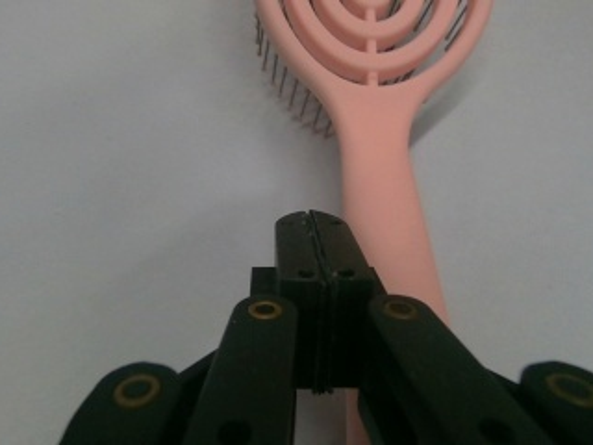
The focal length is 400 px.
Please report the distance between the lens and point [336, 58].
The camera is 10.6 cm from point [336, 58].
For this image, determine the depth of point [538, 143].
That's 15.1 cm.
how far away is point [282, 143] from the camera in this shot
14.1 cm.
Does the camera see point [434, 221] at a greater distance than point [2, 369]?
yes
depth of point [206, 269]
The depth is 12.5 cm.
